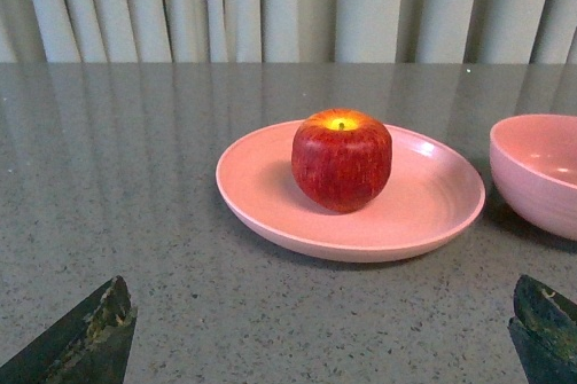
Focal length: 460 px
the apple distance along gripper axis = 0.193 meters.
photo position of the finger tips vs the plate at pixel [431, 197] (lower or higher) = Lower.
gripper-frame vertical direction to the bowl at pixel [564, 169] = Down.
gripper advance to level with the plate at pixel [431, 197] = 0.221 meters.
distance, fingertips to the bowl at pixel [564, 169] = 0.358 meters.
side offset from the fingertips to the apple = Right 0.037 meters.
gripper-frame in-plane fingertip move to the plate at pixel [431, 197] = Right 0.113 meters / down 0.112 meters.
